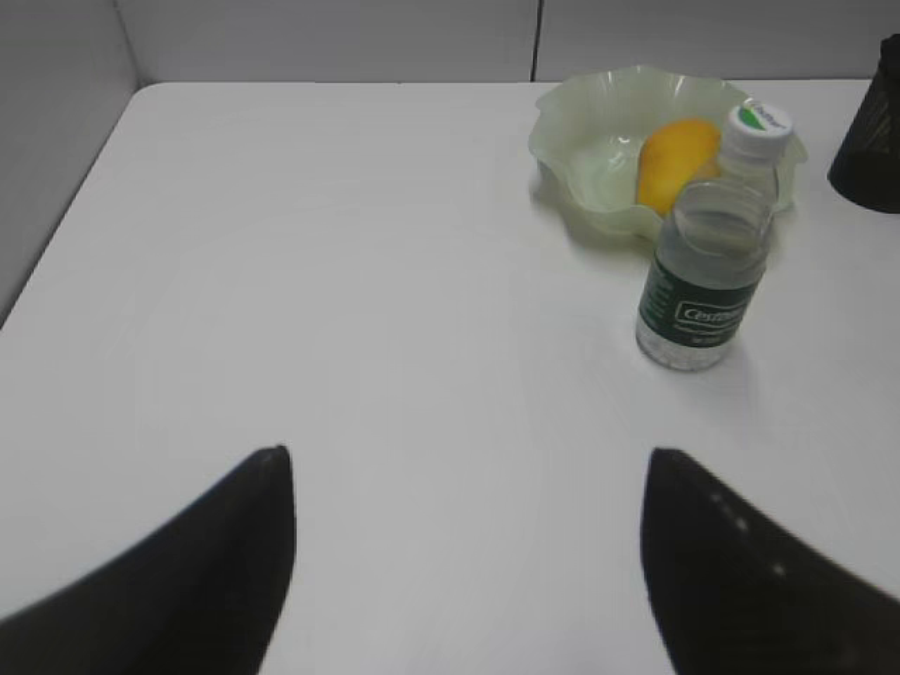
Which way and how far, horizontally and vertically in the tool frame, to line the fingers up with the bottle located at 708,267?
Right by 0.138 metres / down by 0.038 metres.
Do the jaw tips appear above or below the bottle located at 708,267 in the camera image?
Below.
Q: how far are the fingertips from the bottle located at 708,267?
About 0.303 metres.
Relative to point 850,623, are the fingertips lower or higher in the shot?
Higher.
